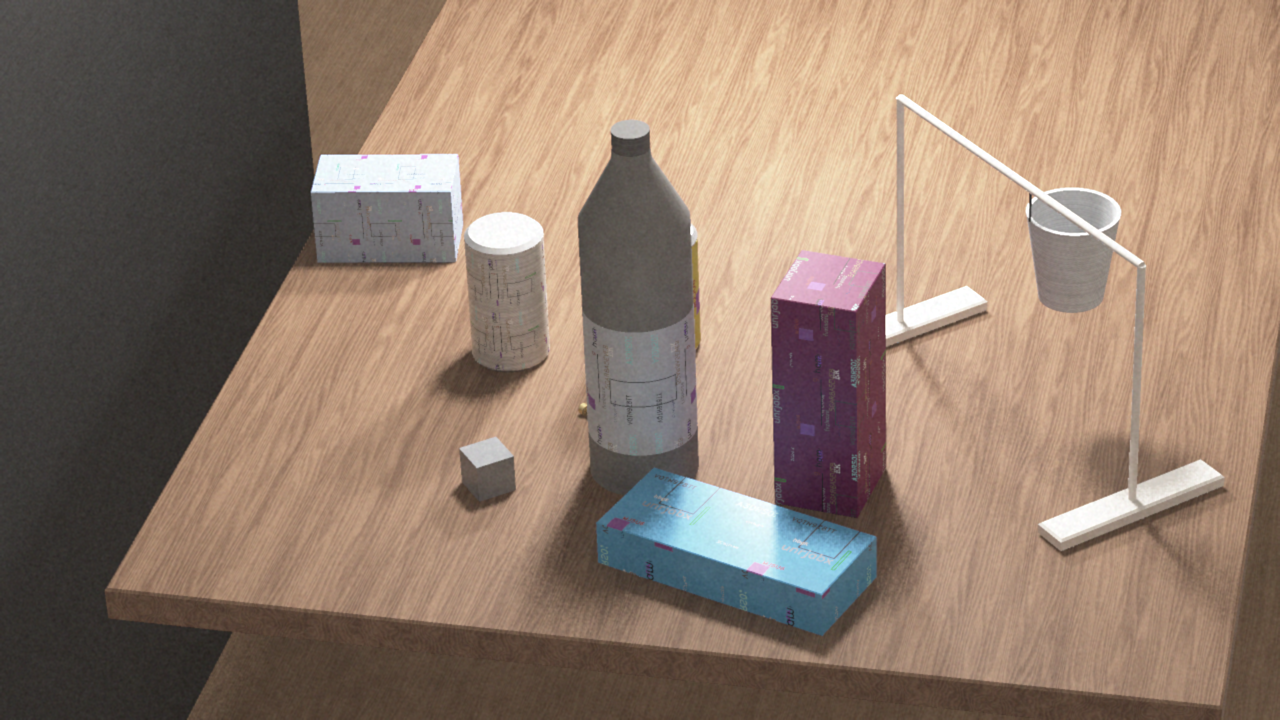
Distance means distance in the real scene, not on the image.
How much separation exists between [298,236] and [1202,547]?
1657mm

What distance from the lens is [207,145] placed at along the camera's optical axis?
400.0 cm

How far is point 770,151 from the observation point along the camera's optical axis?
137.47 inches

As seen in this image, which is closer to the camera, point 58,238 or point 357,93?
point 58,238

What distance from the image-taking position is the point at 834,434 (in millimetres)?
2954

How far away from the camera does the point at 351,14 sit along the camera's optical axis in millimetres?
5498

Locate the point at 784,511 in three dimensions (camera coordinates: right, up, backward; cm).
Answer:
(11.2, -11.7, -293.2)

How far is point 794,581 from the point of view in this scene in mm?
2854

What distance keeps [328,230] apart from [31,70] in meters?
0.360

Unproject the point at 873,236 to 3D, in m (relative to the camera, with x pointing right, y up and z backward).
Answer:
(0.207, 0.109, -3.356)

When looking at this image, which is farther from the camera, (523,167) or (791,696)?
(791,696)

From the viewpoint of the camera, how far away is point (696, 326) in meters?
3.191

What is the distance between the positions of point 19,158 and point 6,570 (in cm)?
38.7

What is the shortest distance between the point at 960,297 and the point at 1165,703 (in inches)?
22.23

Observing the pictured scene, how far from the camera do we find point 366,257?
3.346 metres

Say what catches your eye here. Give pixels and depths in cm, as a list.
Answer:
- cup (1072,249): 297.0 cm
- cube (487,469): 301.7 cm

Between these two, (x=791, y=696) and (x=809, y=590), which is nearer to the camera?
(x=809, y=590)

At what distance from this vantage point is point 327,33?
545.1cm
